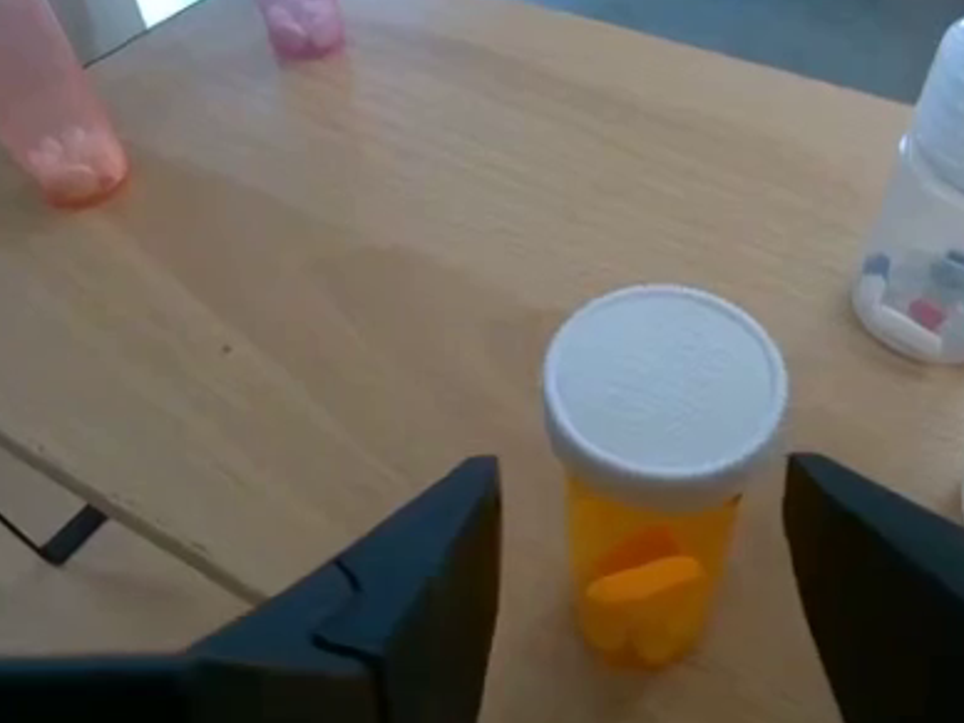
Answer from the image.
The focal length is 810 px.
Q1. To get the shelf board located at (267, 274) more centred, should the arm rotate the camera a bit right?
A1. No.

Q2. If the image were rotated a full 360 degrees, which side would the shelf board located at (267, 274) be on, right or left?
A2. Left.

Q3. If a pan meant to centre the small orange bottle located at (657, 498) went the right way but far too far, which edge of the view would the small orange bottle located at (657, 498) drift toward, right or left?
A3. Left.

